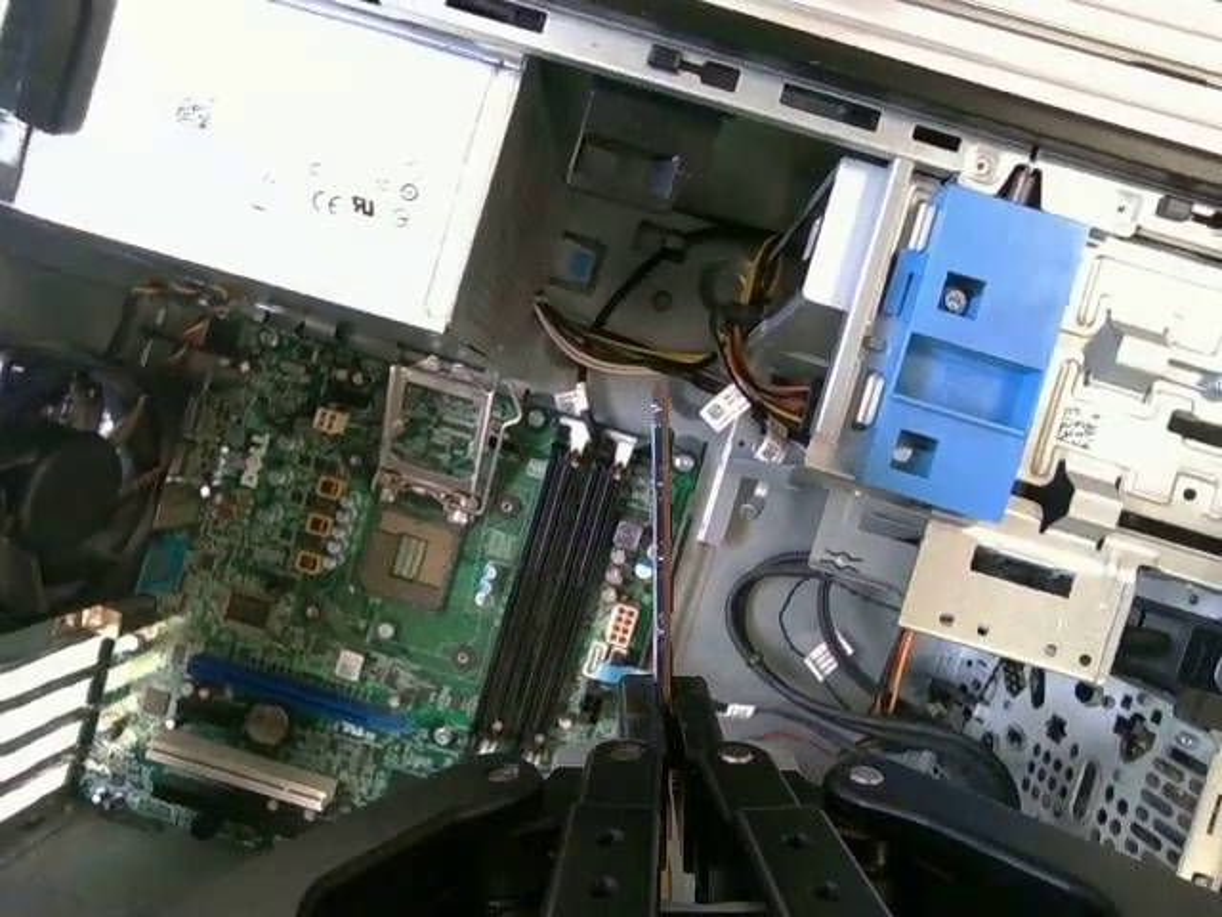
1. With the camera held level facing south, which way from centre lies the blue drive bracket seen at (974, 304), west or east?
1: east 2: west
2
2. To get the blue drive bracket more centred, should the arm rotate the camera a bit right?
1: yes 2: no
1
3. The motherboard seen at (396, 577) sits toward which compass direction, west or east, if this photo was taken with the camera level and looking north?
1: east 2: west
2
